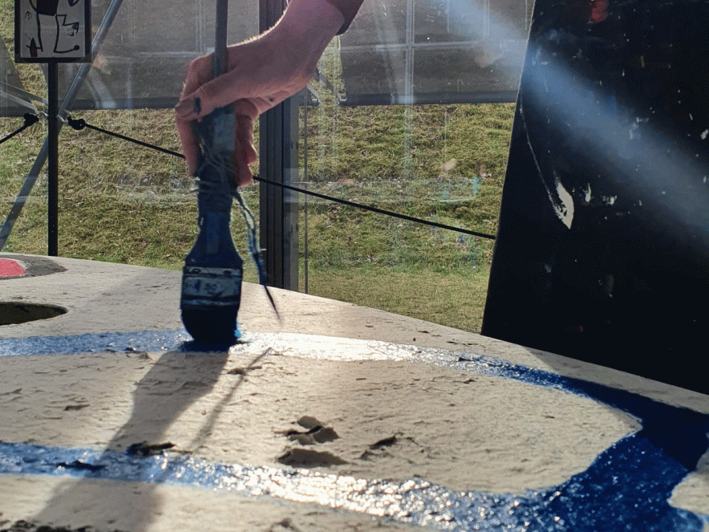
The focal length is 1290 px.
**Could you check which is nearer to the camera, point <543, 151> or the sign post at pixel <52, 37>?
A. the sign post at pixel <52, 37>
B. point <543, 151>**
B

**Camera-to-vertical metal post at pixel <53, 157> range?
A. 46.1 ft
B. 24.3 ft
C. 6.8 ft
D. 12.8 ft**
D

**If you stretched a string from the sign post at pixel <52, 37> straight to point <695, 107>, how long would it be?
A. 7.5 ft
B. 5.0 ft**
A

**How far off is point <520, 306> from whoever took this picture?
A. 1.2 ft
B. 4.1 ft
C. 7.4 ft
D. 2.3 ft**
C

